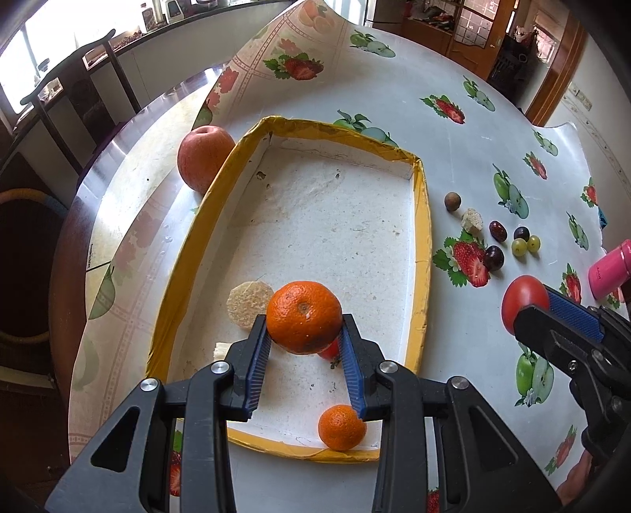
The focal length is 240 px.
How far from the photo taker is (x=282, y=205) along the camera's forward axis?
24.3cm

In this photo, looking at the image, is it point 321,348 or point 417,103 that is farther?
point 417,103

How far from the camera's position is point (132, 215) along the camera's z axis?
0.923 ft

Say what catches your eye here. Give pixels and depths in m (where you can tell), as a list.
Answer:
- yellow-rimmed tray (421, 253): 0.198 m
- pale round slice (247, 301): 0.173 m
- orange mandarin (304, 316): 0.101 m
- smaller mandarin (340, 427): 0.133 m
- cherry tomato (331, 350)
- big apple (203, 156): 0.206 m

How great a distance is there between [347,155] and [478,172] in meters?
0.20

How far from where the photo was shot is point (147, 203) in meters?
0.22

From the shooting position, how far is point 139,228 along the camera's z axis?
20.8 centimetres

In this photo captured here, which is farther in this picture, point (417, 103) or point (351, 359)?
point (417, 103)

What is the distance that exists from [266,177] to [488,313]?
0.29 meters

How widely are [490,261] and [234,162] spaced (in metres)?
0.29

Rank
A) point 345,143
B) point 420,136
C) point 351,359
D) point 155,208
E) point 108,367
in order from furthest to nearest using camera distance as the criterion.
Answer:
point 420,136 > point 345,143 > point 155,208 > point 108,367 > point 351,359

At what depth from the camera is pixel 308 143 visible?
0.856 ft

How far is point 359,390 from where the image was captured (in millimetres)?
71

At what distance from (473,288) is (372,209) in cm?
14.3

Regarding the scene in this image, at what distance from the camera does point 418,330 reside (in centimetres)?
16.6

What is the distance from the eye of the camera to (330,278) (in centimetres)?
21.4

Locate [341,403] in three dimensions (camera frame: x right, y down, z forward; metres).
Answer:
(0.030, 0.116, 0.168)

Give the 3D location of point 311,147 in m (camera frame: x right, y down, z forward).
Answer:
(0.010, -0.130, 0.265)
